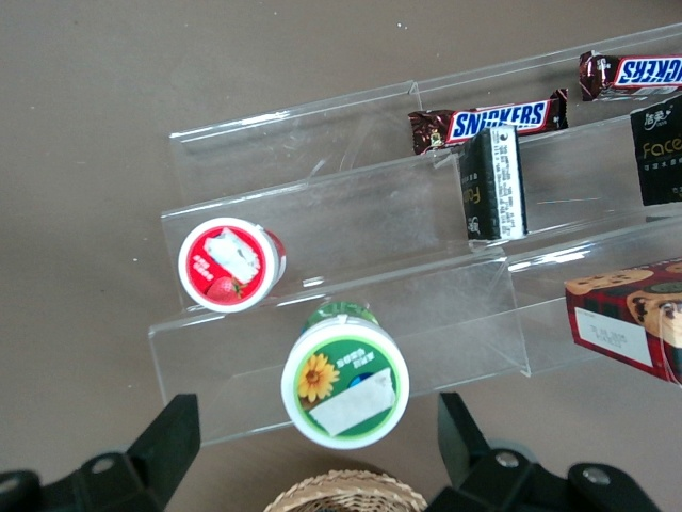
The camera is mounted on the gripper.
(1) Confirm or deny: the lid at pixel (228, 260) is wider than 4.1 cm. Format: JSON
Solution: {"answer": true}
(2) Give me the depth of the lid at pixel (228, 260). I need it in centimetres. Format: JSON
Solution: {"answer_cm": 23.2}
